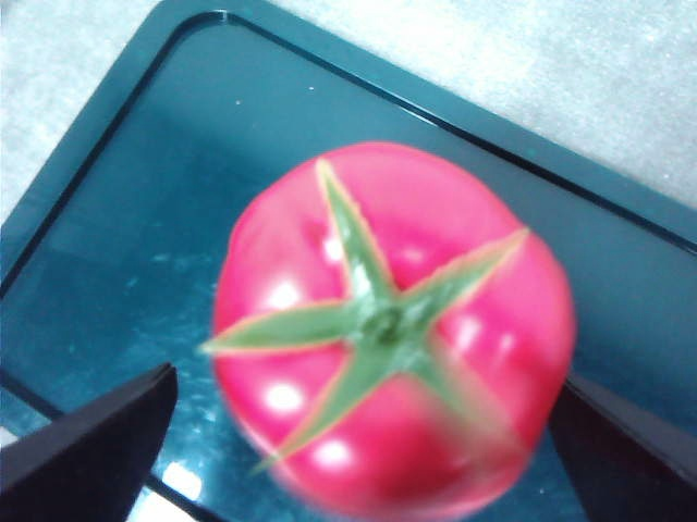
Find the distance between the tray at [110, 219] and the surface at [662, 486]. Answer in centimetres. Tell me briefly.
I get 16cm.
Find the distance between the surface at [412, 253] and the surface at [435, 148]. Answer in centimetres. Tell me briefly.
I get 8cm.
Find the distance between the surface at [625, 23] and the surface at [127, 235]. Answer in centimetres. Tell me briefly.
I get 18cm.
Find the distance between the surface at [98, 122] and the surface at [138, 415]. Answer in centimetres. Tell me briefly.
I get 11cm.
